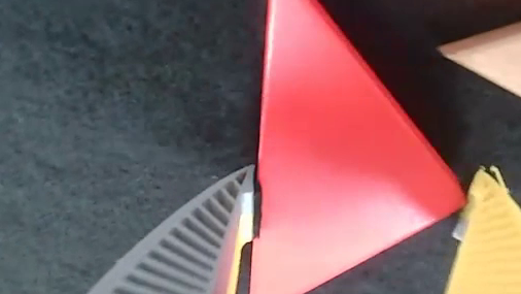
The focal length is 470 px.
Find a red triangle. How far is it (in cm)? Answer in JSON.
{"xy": [353, 180], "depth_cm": 11.6}
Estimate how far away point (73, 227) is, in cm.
14.0
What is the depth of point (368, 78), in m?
0.105
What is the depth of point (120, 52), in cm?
11.7
